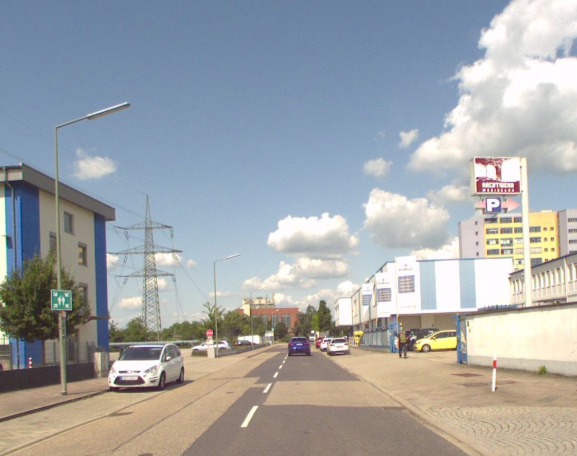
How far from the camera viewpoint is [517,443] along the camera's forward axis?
695 centimetres

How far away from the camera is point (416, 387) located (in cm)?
1454

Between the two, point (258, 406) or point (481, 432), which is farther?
point (258, 406)

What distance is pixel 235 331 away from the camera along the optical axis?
209 feet

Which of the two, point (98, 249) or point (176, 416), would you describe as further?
point (98, 249)

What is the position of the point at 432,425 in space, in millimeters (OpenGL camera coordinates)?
(2716, -3646, -9105)

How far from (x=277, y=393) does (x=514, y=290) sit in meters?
52.4

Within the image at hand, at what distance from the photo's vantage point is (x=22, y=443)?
28.8 feet

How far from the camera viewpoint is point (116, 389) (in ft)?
53.1

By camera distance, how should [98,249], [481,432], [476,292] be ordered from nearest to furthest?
[481,432], [98,249], [476,292]

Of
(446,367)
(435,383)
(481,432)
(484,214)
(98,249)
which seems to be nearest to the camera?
(481,432)

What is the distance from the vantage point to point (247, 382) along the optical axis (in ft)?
63.0

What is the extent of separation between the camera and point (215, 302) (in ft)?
147

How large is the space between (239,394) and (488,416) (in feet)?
26.0

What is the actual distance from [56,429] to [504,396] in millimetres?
9856

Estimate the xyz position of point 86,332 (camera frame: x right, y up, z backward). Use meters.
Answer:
(-15.30, -7.86, -37.95)

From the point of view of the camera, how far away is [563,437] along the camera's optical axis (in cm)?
701

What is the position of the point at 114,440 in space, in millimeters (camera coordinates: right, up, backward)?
(-2952, -3523, -8134)

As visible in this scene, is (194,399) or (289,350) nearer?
(194,399)

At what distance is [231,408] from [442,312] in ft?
186

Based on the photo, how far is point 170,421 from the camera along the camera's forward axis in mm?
10009

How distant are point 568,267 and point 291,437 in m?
47.2

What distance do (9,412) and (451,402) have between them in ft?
34.7
